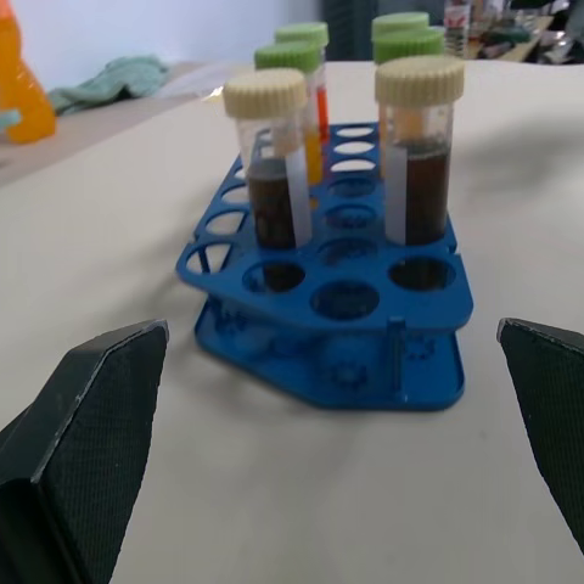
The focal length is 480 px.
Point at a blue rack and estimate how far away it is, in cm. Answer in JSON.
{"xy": [400, 355], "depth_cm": 18.6}
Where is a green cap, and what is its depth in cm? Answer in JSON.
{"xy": [394, 45], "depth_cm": 23.2}
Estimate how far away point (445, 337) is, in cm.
21.9
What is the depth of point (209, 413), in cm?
20.4
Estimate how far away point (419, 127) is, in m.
0.190
